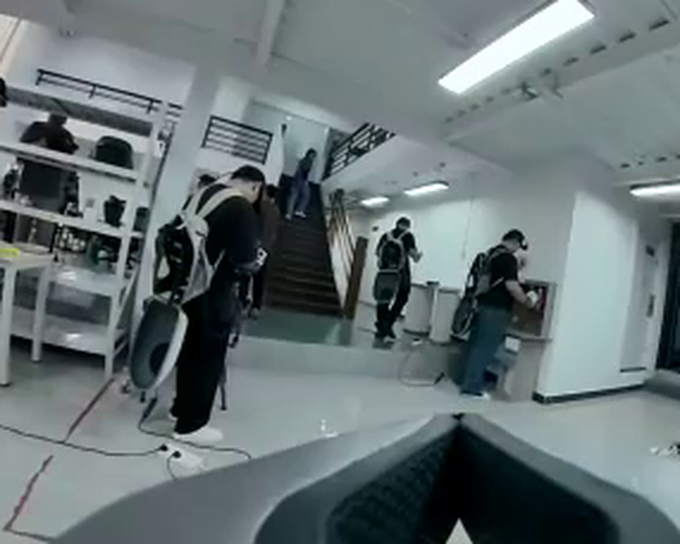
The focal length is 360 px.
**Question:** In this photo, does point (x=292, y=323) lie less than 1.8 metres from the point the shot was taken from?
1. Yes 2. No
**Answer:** 2.

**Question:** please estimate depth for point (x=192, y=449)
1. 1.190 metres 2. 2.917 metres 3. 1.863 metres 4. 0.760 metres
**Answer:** 3.

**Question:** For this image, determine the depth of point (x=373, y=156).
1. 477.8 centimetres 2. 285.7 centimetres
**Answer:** 1.

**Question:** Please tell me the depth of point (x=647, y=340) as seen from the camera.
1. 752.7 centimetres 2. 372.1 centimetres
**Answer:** 2.

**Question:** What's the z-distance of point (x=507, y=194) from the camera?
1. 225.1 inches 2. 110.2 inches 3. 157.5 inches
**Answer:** 3.

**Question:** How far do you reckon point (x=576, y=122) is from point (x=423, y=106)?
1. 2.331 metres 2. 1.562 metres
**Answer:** 2.

